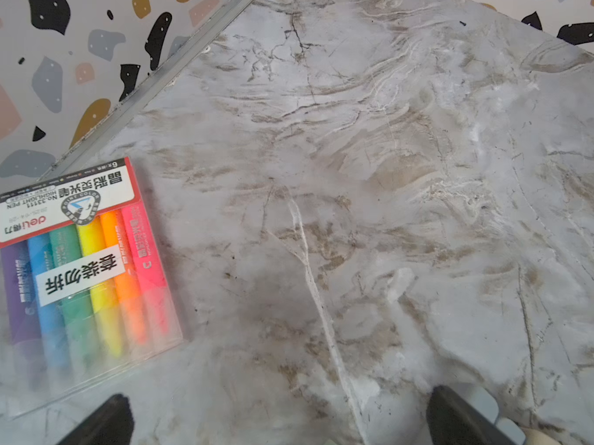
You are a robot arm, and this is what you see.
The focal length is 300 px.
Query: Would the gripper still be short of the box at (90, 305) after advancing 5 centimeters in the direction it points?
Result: yes
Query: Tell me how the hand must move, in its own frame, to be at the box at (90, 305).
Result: left: 11.2 centimeters; down: 2.7 centimeters; forward: 8.2 centimeters
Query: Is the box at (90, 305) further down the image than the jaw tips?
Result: no
